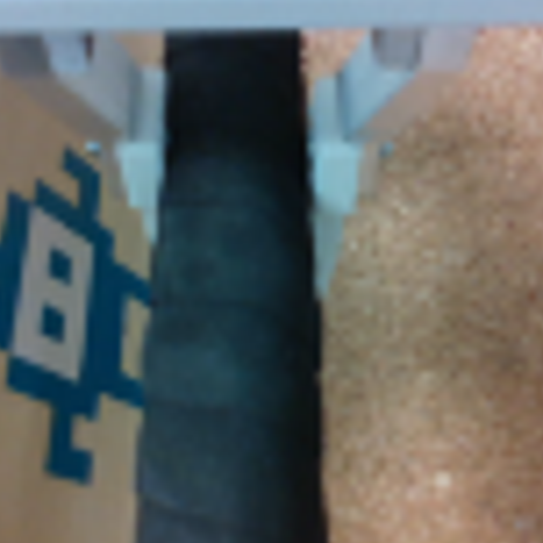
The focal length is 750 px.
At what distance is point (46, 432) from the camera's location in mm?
157

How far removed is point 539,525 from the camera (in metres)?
0.229

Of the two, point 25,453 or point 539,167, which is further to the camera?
point 539,167

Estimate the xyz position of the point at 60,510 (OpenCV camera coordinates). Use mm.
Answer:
(-43, 49, 155)

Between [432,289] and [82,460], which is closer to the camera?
[82,460]

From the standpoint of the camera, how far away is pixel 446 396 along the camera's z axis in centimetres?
25.6

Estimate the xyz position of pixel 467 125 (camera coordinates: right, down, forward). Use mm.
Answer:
(76, -57, 294)

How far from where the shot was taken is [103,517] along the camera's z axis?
165mm

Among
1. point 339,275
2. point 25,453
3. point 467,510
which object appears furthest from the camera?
point 339,275

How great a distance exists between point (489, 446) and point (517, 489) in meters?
0.015

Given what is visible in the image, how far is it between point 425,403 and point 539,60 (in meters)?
0.140

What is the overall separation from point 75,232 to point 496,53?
0.656ft

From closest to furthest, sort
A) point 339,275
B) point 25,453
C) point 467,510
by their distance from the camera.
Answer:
1. point 25,453
2. point 467,510
3. point 339,275

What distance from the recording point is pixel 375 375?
27.1 cm

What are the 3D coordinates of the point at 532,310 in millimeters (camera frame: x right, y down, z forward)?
(88, 13, 255)

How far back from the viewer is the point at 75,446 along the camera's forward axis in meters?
0.163

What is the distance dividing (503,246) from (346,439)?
0.088 m

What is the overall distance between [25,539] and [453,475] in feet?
0.482

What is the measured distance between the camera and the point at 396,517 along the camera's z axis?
0.248 metres

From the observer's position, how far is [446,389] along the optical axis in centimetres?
25.7

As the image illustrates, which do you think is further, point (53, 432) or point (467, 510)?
point (467, 510)

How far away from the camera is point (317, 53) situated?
0.342 m

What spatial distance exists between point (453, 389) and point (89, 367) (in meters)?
0.134
